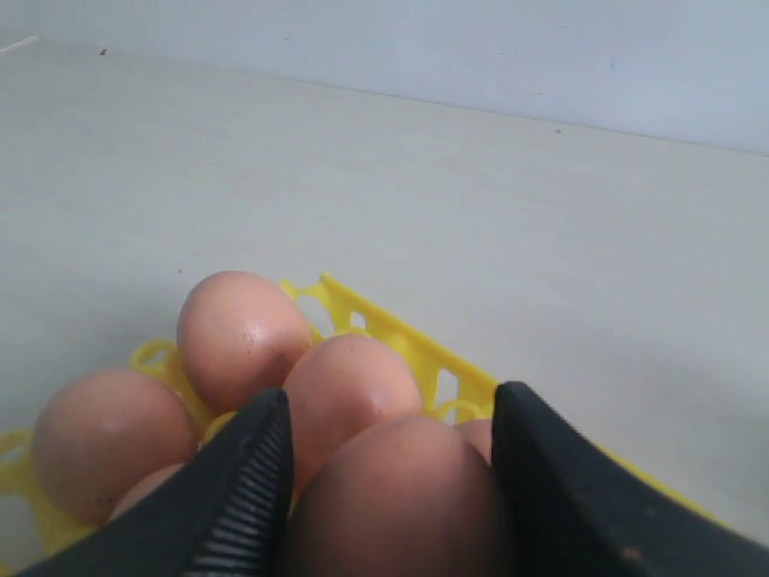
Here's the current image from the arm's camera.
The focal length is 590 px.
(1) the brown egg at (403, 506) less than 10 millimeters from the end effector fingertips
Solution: no
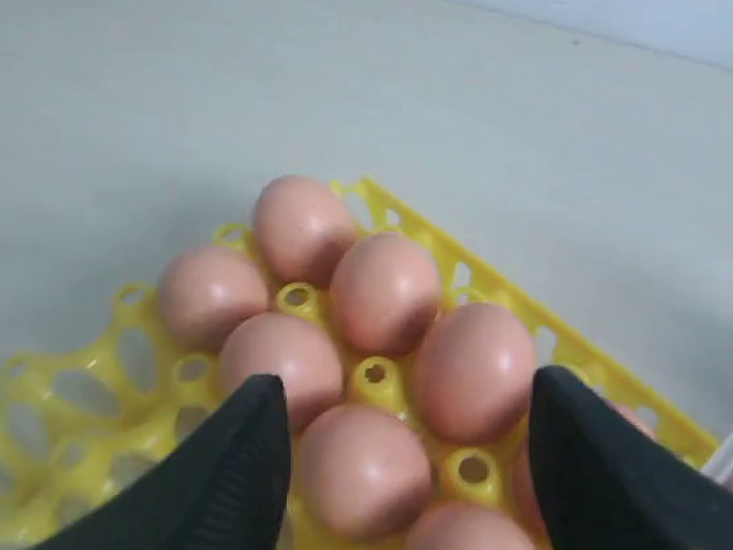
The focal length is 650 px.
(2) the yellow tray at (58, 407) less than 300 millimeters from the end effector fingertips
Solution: yes
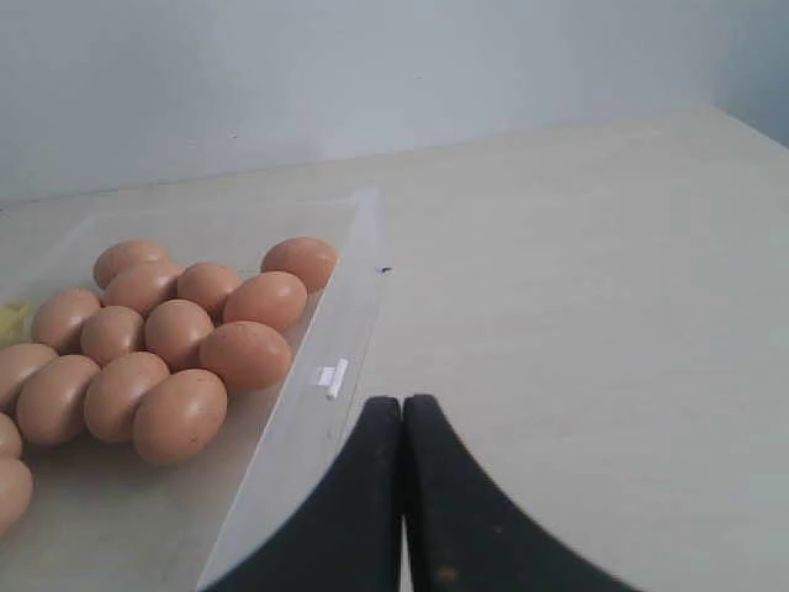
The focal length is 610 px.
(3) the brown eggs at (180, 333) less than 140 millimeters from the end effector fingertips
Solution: no
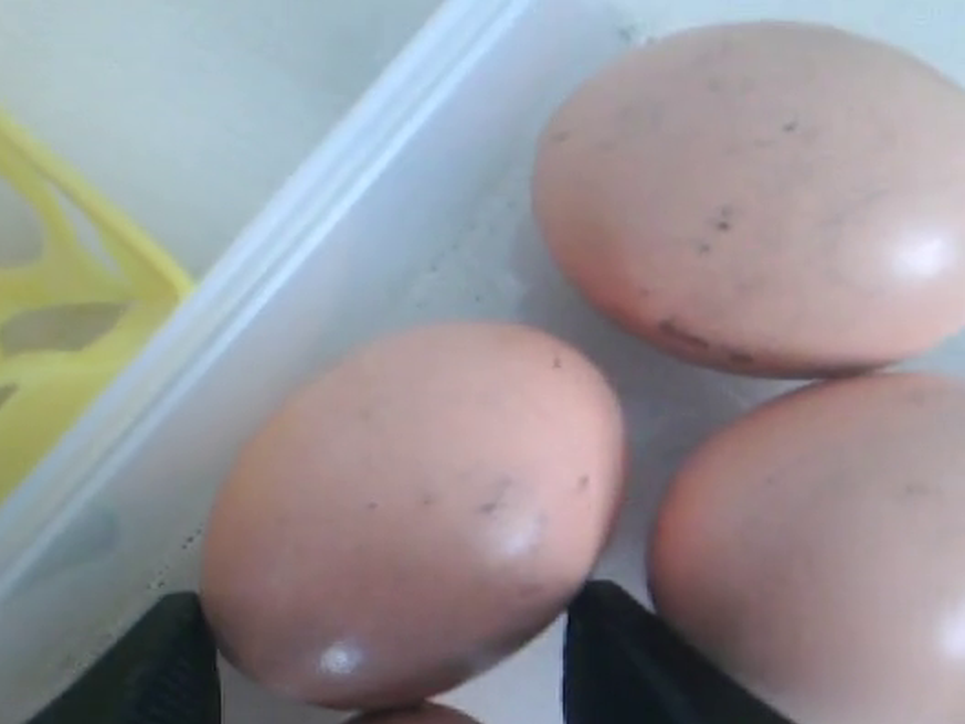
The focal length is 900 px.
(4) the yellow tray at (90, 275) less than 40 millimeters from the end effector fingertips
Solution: no
